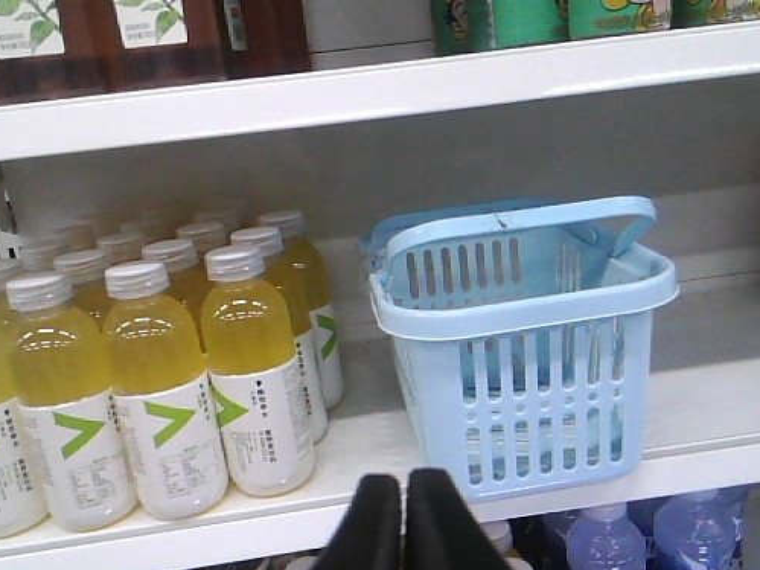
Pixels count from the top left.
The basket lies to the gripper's right.
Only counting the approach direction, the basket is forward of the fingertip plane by 32.6 centimetres.
